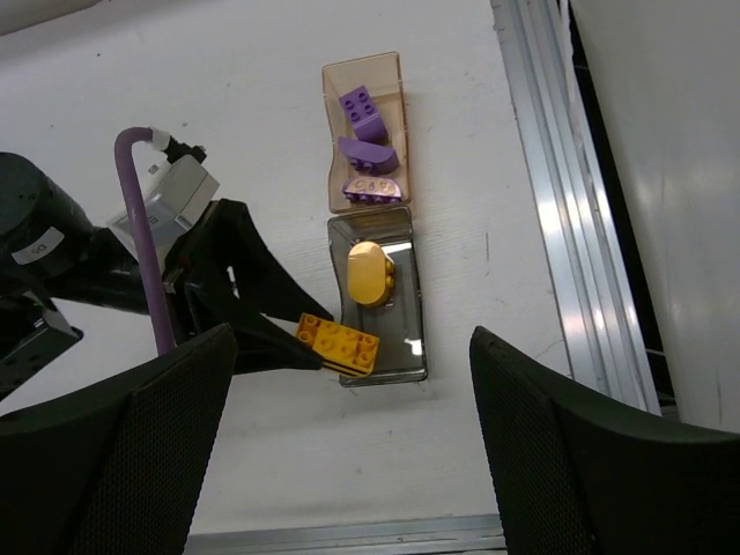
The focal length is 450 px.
Straight-line distance, gripper fingertips to the rounded yellow lego (inches)? Answer: About 11.8 in from the rounded yellow lego.
